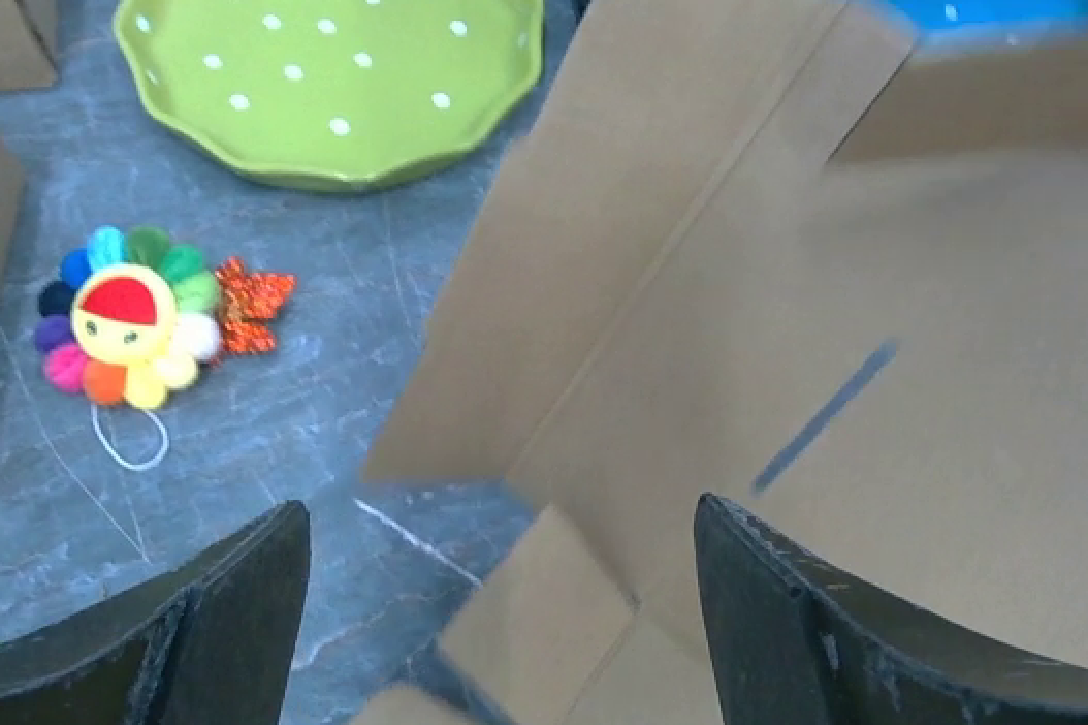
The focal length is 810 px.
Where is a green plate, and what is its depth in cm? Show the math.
Location: (327, 54)
Edge pixels: (124, 55), (539, 55)
Size in the image = 539 − 124 = 415 px
Real size ≈ 18.3 cm
Depth = focal length × real size / size in the image = 810 × 18.3 / 415 = 35.7 cm
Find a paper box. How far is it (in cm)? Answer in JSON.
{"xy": [826, 273], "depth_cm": 21.8}
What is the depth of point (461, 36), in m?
0.392
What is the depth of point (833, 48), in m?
0.192
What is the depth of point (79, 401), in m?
0.307
